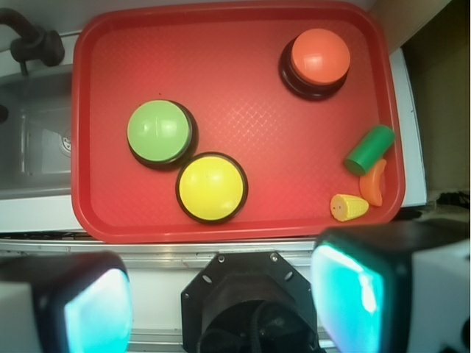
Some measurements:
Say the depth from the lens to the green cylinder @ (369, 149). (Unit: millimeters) 278 millimeters.
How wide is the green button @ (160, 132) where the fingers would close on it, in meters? 0.075 meters.
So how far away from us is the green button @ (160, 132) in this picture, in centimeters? 27.7 centimeters.
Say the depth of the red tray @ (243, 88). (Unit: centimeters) 31.0 centimeters.
